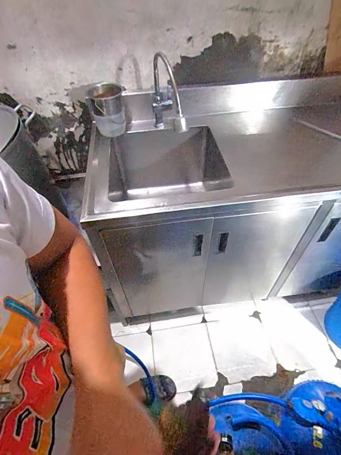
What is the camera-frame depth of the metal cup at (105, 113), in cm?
101.8
